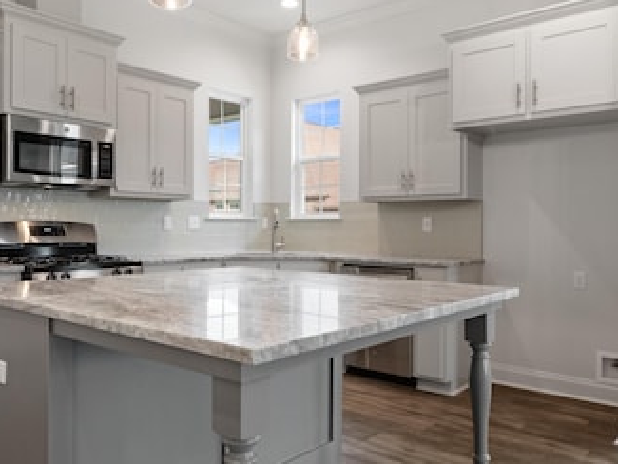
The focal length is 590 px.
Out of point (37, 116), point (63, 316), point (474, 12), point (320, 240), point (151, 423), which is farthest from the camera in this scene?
point (320, 240)

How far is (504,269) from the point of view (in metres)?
4.48

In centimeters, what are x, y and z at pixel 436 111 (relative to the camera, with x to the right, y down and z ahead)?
(95, -91, 449)

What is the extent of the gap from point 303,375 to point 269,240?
336 centimetres

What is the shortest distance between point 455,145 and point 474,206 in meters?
0.53

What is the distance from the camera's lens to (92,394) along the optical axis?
1.82 metres

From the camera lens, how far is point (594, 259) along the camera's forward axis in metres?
4.10

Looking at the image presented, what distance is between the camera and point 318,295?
203 centimetres

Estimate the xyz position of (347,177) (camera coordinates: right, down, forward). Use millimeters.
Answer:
(338, -495, 5416)

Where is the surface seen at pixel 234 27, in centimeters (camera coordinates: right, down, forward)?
(-70, -192, 552)

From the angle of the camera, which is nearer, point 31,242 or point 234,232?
point 31,242

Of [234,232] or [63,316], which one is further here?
[234,232]

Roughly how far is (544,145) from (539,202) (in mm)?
407

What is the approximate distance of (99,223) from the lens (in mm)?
4406

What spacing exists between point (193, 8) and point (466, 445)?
407cm

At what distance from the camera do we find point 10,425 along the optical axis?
1848 mm

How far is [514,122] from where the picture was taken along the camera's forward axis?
3979mm

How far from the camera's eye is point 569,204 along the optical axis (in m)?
4.19

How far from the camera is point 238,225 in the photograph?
18.6ft

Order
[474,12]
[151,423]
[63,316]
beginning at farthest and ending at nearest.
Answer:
[474,12] > [151,423] > [63,316]

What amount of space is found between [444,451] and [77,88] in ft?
10.3

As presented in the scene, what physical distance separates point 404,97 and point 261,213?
1.93 metres
